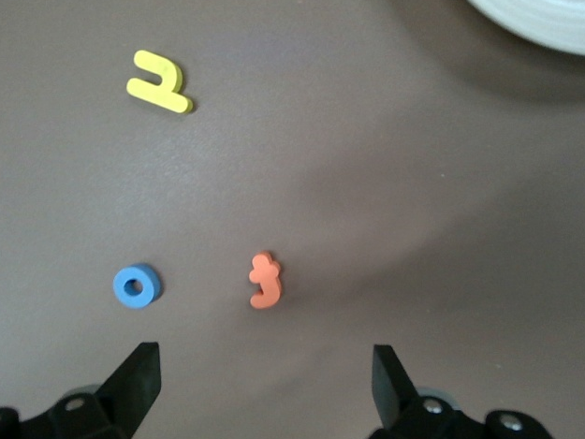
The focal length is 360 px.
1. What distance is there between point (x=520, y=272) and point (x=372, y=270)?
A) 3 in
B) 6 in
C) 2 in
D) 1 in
A
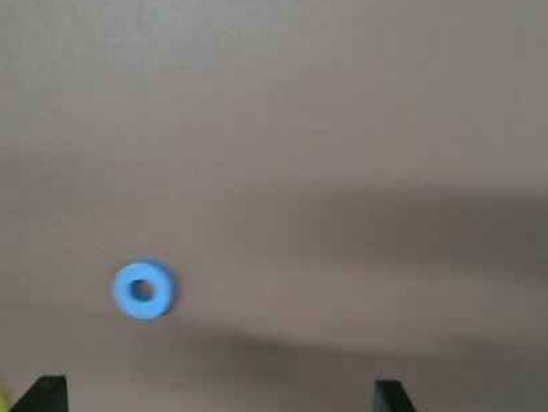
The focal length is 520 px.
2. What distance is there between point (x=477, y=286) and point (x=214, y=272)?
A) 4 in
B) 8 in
A
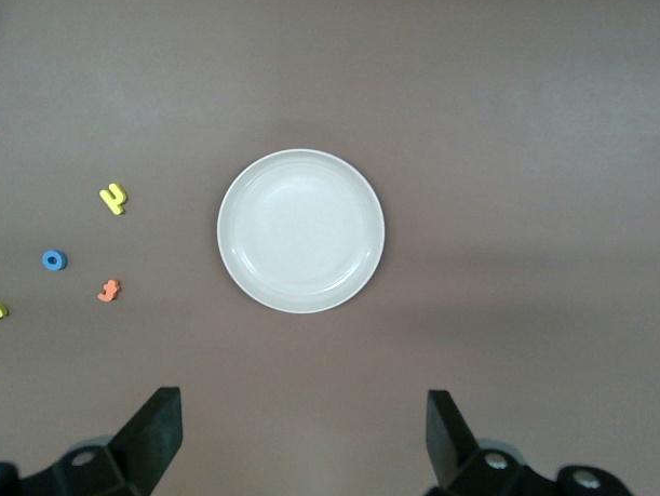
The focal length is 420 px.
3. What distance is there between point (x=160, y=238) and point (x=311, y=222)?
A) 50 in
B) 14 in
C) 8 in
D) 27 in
C
